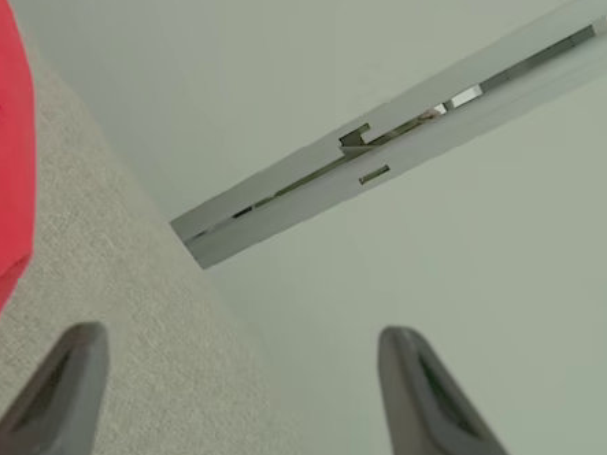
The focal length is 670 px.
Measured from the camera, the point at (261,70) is 72.6 centimeters away.
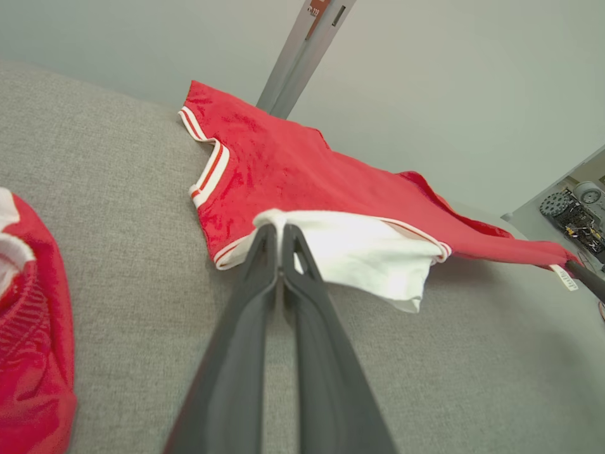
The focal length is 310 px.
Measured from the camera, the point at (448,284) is 35.8 centimeters away.
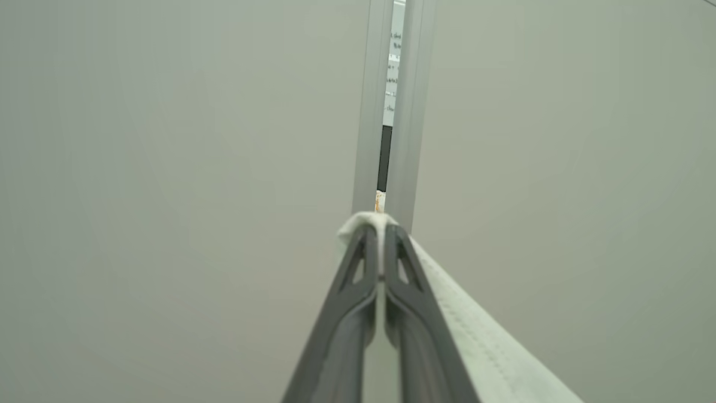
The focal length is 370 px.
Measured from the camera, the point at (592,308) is 62.3 centimeters away.
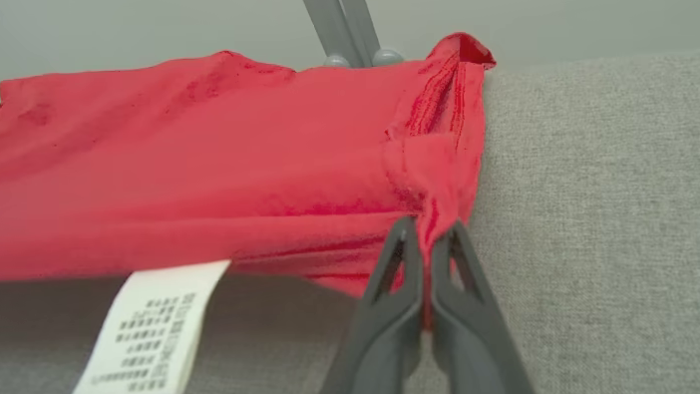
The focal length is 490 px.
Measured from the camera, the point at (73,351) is 21.5 centimeters away.
